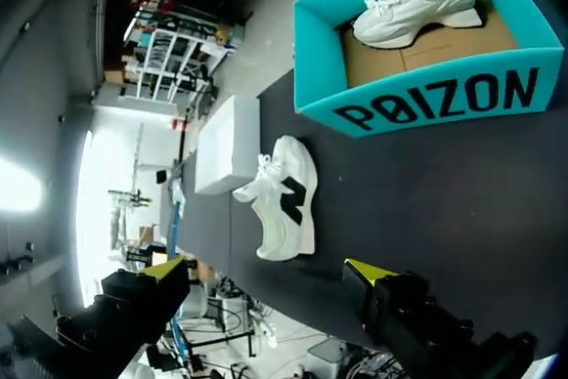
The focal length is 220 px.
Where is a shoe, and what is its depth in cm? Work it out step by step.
Location: (281, 190)
Opposite edges: (236, 198), (311, 198)
Size in the image = 311 - 236 = 75 px
True size ≈ 16.3 cm
Depth = focal length · true size / size in the image = 220 · 16.3 / 75 = 47.8 cm
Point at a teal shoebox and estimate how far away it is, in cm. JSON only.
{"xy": [398, 87], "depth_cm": 19.6}
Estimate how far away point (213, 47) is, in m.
2.947
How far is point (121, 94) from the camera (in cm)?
392.0
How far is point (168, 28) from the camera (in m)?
2.377
